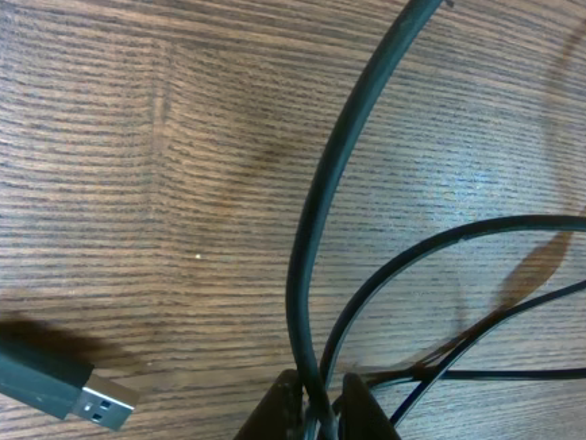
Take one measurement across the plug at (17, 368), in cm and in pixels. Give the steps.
True size ≈ 1.2 cm
Edges: (8, 396), (26, 344)
Size in the image = sqrt((26 - 8)^2 + (396 - 344)^2) = 55 px
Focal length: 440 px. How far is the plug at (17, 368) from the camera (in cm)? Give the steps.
Depth = focal length * true size / size in the image = 440 * 1.2 / 55 = 9.6 cm
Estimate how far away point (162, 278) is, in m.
0.116
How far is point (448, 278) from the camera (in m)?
0.157
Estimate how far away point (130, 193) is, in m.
0.107
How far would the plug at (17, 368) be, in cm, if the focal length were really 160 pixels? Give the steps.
Depth = focal length * true size / size in the image = 160 * 1.2 / 55 = 3.5 cm
